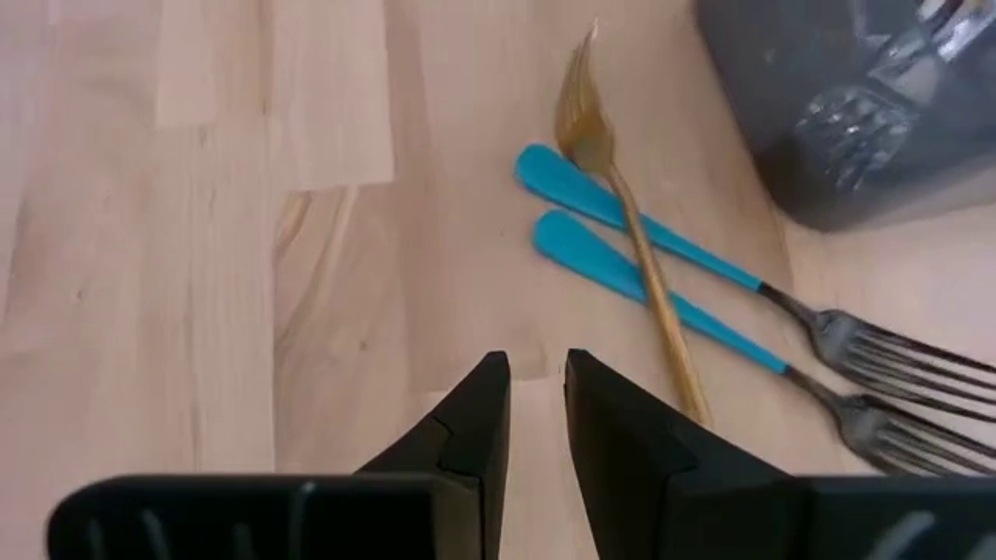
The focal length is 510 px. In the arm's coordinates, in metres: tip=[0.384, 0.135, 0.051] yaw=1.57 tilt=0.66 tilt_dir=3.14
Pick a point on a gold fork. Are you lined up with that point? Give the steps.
Gold fork: at (631, 220)
Going straight down, the gripper lands at: (526, 394)
Offset right in the image ≈ 0.039 m
Offset up in the image ≈ 0.061 m
Image right, in the arm's axes = (cos(yaw), sin(yaw)) = (cos(1.57), sin(1.57)) = (0.001, 1.000)
Image up, in the arm's axes = (-sin(yaw), cos(yaw)) = (-1.000, 0.001)
Move = offset right · image right + offset up · image up = 0.039 · (0.001, 1.000) + 0.061 · (-1.000, 0.001) = (-0.061, 0.039) m
Goal = tip + move = (0.384, 0.135) + (-0.061, 0.039) = (0.323, 0.174) m
Distance to move = √((-0.061)² + 0.039²) = 0.072 m
Lined up (within 0.02 m)? 0.072 ≥ 0.02, so no
